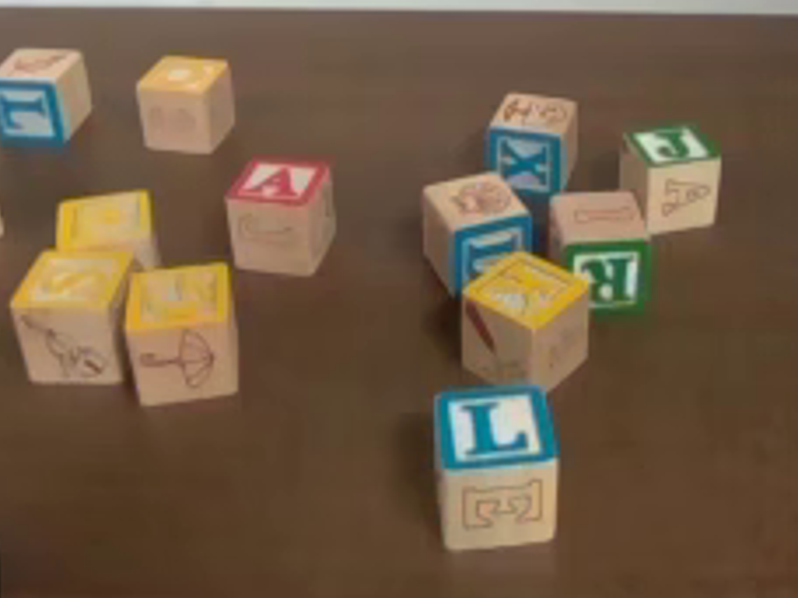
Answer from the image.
the block near x=498, y=428 width (real):
3.1 cm.
